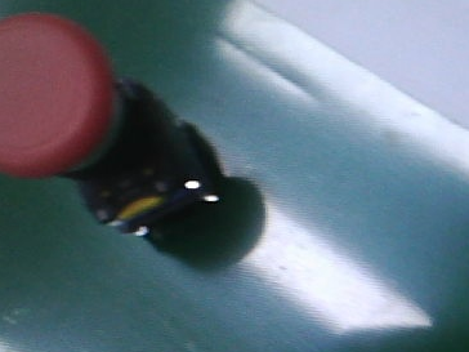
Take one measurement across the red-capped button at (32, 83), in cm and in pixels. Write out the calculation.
True span ≈ 3.2 cm
Endpoints: (32, 13), (32, 177)
Span in pixels = 177 − 13 = 164 px
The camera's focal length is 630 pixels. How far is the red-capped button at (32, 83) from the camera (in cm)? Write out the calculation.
Depth = focal length × true span / span in pixels = 630 × 3.2 / 164 = 12.3 cm
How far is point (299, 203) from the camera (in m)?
0.204
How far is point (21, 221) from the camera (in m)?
0.215
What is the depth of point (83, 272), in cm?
21.0
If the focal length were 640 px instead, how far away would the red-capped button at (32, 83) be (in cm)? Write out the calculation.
Depth = focal length × true span / span in pixels = 640 × 3.2 / 164 = 12.5 cm
